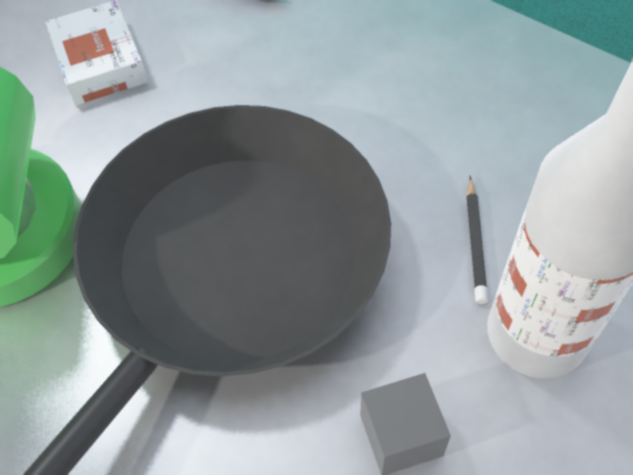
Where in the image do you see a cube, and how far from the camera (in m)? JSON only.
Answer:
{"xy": [404, 424], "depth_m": 0.527}

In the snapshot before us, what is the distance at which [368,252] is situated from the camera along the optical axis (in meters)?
0.621

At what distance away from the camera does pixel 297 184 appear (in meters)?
0.679

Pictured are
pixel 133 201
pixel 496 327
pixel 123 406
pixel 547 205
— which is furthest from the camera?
pixel 133 201

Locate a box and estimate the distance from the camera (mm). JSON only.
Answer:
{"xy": [96, 52], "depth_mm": 731}

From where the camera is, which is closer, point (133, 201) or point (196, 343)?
point (196, 343)

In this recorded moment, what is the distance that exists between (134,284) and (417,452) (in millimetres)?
256

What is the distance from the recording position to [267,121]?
0.675 m

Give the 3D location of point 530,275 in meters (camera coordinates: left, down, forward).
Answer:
(-0.131, 0.023, 0.493)

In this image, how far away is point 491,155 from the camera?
2.277 ft

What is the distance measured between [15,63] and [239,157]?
0.825 ft

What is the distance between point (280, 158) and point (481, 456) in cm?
29.2

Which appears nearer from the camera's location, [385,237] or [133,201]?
[385,237]

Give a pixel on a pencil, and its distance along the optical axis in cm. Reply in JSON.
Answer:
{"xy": [477, 244], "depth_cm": 63.8}

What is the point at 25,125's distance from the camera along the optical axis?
59.2cm

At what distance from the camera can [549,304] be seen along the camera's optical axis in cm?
49.9

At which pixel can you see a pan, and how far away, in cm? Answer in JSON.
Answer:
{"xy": [222, 252], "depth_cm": 64.7}

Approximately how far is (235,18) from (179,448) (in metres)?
0.425

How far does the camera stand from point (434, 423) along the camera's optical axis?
52.6 cm

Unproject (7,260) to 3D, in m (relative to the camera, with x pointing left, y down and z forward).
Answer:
(0.234, 0.018, 0.613)

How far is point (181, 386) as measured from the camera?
1.946ft
